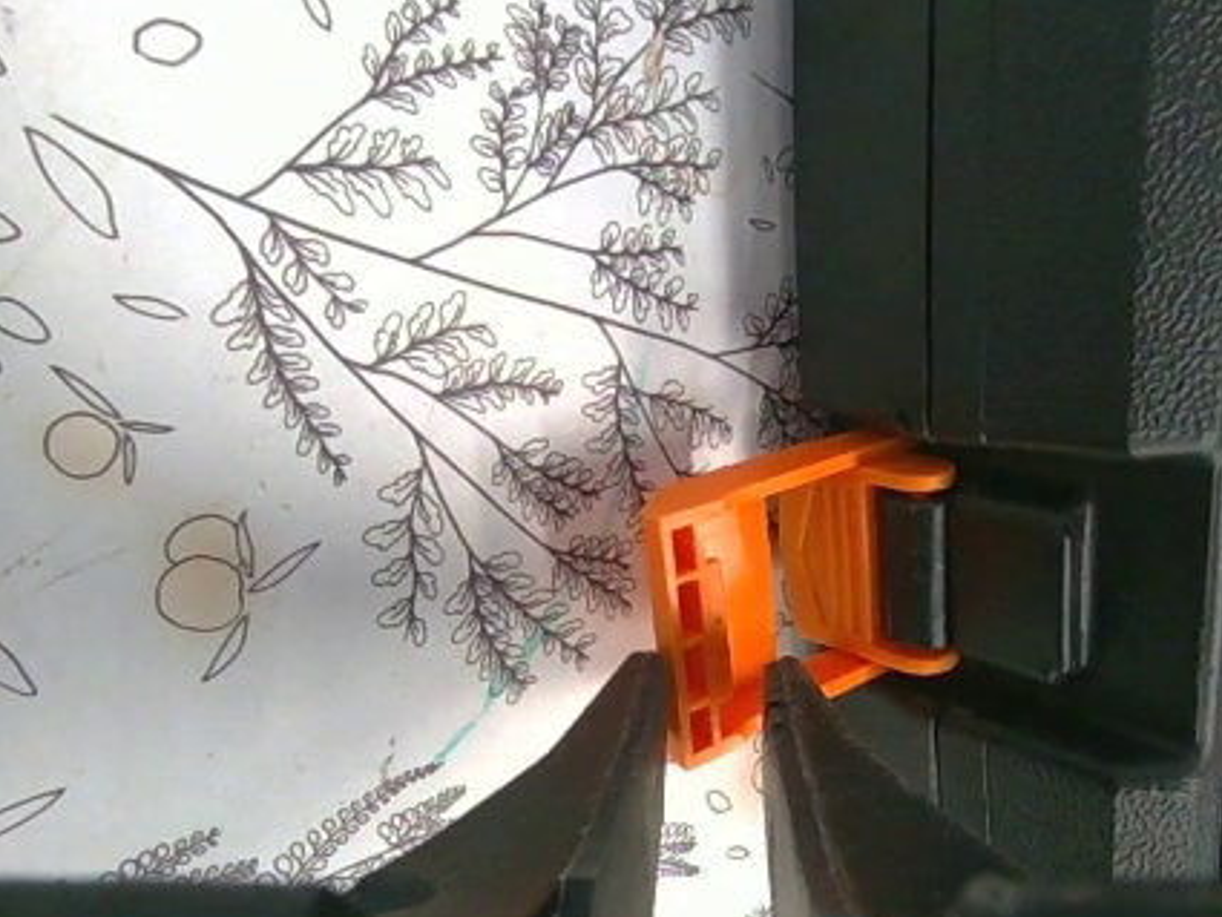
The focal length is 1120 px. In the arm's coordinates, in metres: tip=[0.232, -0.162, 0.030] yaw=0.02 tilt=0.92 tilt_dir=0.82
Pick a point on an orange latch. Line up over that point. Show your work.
Orange latch: pixel (705, 521)
Going straight down, the gripper lands at: (712, 678)
Offset right in the image ≈ -0.005 m
Offset up in the image ≈ 0.023 m
Image right, in the arm's axes = (cos(yaw), sin(yaw)) = (cos(0.02), sin(0.02)) = (1.000, 0.020)
Image up, in the arm's axes = (-sin(yaw), cos(yaw)) = (-0.020, 1.000)
Move = offset right × image right + offset up × image up = -0.005 × (1.000, 0.020) + 0.023 × (-0.020, 1.000) = (-0.005, 0.023) m
New position = tip + move = (0.232, -0.162) + (-0.005, 0.023) = (0.227, -0.139) m
Distance to move = √((-0.005)² + 0.023²) = 0.024 m
Lined up already (within 0.02 m)? 0.024 ≥ 0.02, so no
